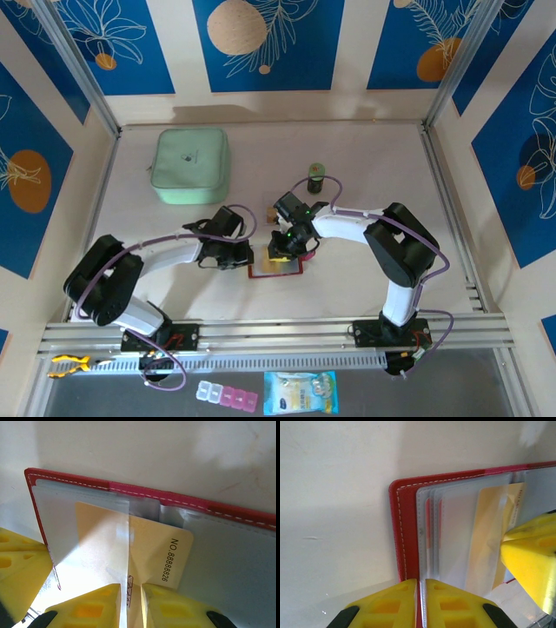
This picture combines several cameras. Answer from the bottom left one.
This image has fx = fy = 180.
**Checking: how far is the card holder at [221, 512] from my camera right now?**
Depth: 6.1 centimeters.

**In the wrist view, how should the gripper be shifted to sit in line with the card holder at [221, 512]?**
Translate 3.0 centimeters right and 5.0 centimeters up.

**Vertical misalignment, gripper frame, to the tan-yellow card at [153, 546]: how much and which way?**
About 3.1 centimeters up.

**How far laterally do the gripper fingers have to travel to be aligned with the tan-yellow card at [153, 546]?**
Just about 0.9 centimeters right.

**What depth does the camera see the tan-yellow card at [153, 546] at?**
The tan-yellow card at [153, 546] sits about 7.7 centimeters away.

